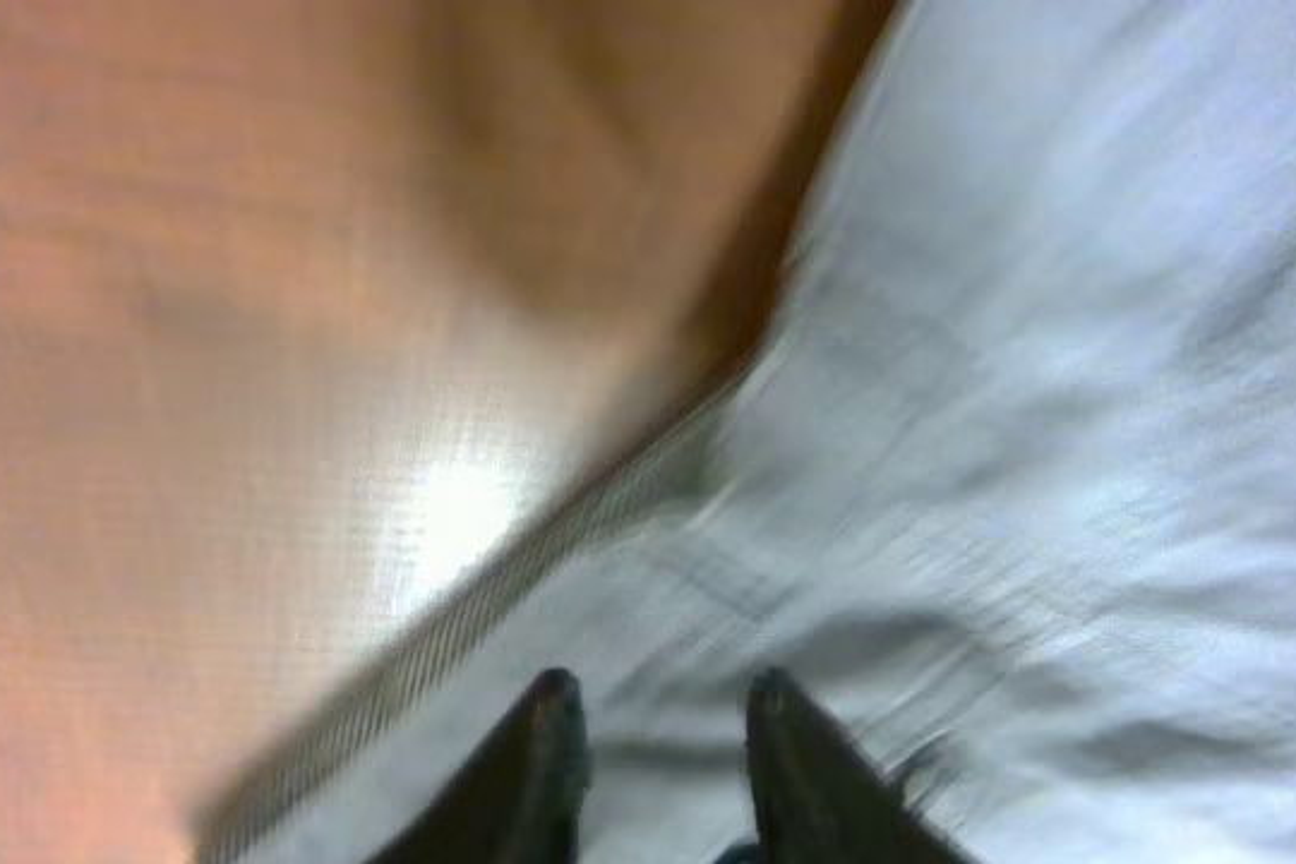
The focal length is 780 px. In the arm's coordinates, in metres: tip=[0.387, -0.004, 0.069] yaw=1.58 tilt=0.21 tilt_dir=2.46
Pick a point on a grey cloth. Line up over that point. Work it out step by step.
Grey cloth: pixel (1057, 529)
Spot straight below the gripper: (610, 468)
Error right in the picture ≈ 0.113 m
Error up in the picture ≈ -0.020 m
Picture right, in the arm's axes = (cos(yaw), sin(yaw)) = (cos(1.58), sin(1.58)) = (-0.009, 1.000)
Picture up, in the arm's axes = (-sin(yaw), cos(yaw)) = (-1.000, -0.009)
Move = error right × picture right + error up × picture up = 0.113 × (-0.009, 1.000) + (-0.020) × (-1.000, -0.009) = (0.019, 0.113) m
Target = tip + move = (0.387, -0.004) + (0.019, 0.113) = (0.406, 0.109) m
Length of the move = √(0.019² + 0.113²) = 0.115 m
Lined up before the move (within 0.02 m)? 0.115 ≥ 0.02, so no
